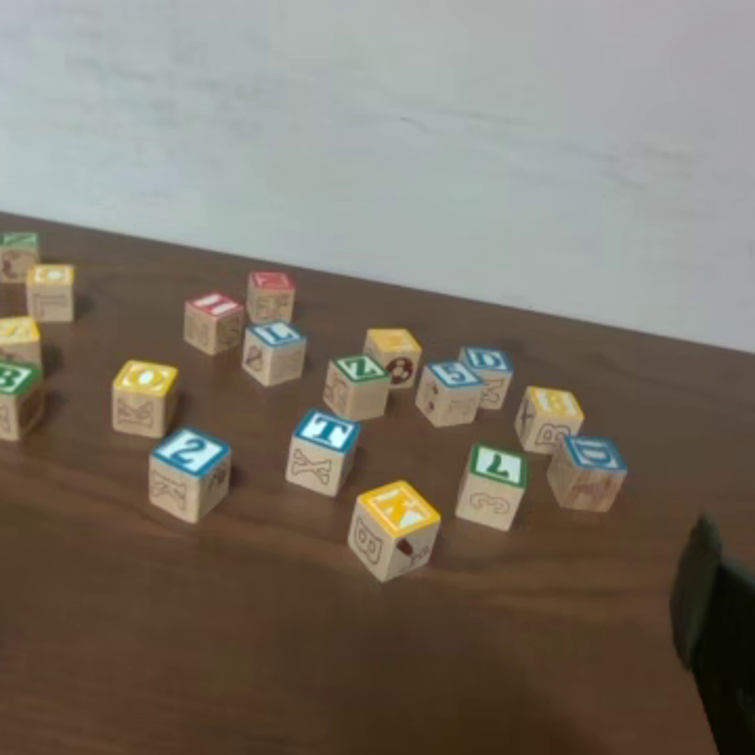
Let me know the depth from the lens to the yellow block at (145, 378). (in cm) ~37.7 centimetres
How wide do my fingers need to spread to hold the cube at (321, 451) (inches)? ~1.2 inches
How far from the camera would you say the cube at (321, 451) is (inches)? ~13.8 inches
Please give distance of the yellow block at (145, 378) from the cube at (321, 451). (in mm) ~108 millimetres
